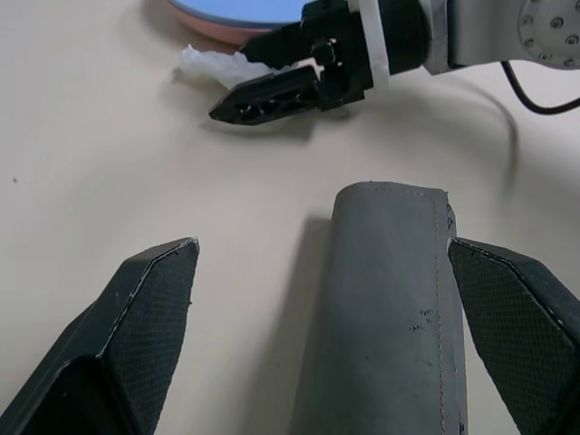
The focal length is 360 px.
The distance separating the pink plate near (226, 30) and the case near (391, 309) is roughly 250 millimeters.
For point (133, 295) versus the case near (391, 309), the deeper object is the case near (391, 309).
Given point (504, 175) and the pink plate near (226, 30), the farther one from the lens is the pink plate near (226, 30).
